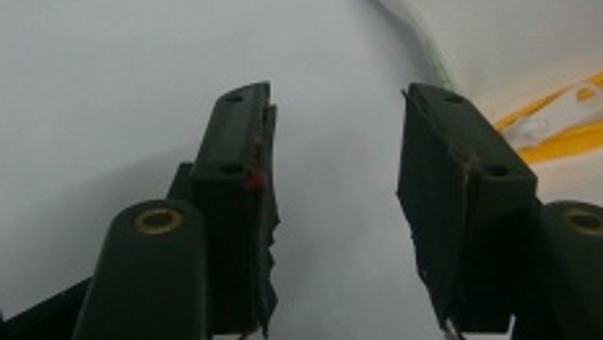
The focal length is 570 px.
Give me the range from the camera to pixel column 518, row 45. (Unit: cm)
17.4

Pixel column 601, row 99 and pixel column 185, row 27: distance in cm?
12.6

Camera distance of pixel column 185, row 27 in cm?
16.0

Looking at this photo, what's the depth of pixel column 409, row 211 in cm?
10.2

